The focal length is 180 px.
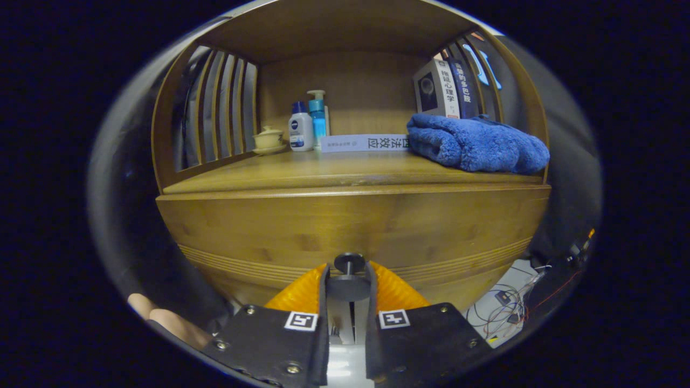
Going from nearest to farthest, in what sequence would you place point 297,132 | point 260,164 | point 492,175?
point 492,175 → point 260,164 → point 297,132

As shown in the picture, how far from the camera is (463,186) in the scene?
132 mm

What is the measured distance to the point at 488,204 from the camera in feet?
0.430

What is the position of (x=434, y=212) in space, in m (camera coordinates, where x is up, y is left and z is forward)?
(-0.011, -0.070, 0.134)

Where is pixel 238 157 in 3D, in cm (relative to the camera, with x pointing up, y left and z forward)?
(11.9, 26.2, 34.7)

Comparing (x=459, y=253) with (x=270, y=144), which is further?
(x=270, y=144)

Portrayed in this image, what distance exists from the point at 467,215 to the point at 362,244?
3.99 inches

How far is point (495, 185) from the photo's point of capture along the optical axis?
0.429ft

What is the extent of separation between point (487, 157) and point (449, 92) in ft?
0.778

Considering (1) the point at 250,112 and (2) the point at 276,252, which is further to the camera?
(1) the point at 250,112

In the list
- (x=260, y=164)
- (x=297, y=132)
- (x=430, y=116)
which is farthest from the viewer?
(x=297, y=132)

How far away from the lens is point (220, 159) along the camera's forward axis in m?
0.286

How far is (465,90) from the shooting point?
0.726 feet

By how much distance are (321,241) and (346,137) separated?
228 mm

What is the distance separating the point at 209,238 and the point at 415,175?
0.230 meters

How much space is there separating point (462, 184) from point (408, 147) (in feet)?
0.610

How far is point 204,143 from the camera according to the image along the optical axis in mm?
237

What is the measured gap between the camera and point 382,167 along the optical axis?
158 millimetres

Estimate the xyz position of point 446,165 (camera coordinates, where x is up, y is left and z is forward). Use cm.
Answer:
(4.2, -9.9, 15.8)

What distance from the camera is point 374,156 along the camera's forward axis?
23.3 centimetres

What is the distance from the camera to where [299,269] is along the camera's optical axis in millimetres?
157

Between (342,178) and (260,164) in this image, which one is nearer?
(342,178)

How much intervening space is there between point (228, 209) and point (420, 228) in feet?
0.570
